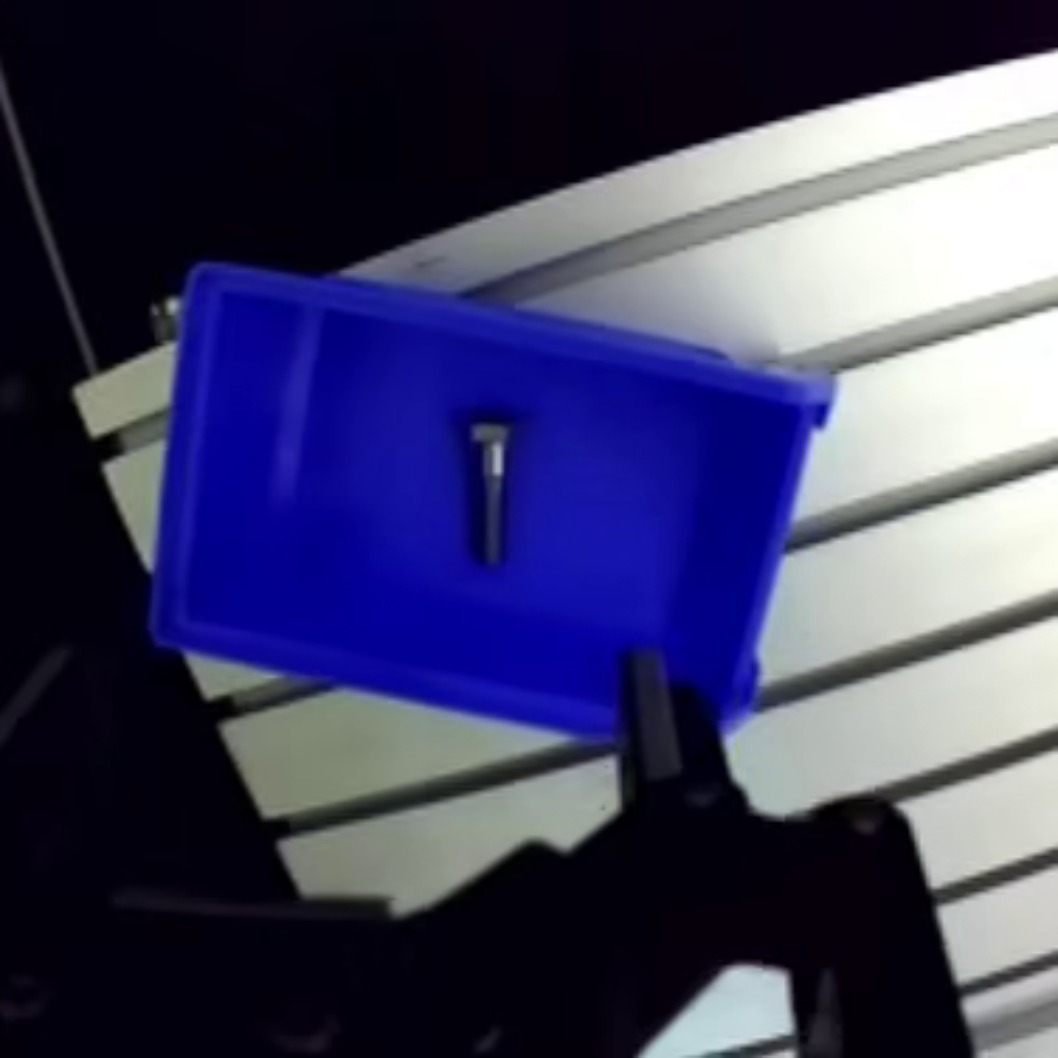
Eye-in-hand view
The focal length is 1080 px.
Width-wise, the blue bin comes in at 4 in.
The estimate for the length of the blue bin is 7 in.
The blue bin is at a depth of 13 in.
